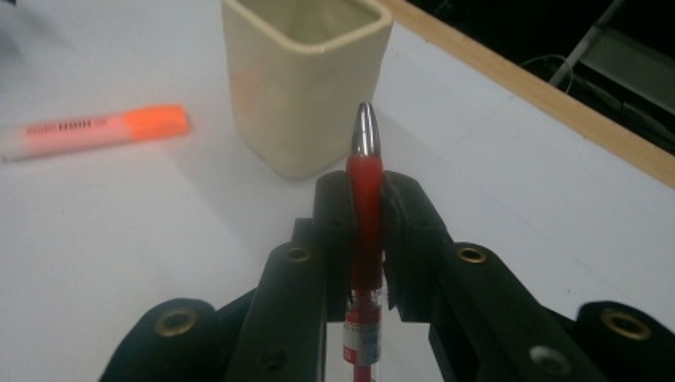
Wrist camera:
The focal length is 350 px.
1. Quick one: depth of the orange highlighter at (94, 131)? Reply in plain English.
About 9.5 inches.
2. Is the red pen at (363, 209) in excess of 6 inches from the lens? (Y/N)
N.
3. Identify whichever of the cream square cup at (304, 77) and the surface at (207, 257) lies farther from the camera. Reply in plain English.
The surface at (207, 257) is further.
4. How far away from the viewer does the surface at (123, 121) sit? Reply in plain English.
9.7 inches, roughly.
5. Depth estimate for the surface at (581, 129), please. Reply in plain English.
Depth: 14.9 inches.
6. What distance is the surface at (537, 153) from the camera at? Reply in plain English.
Estimated at 12.5 inches.
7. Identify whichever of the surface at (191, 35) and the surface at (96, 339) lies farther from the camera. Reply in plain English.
Farther: the surface at (191, 35)
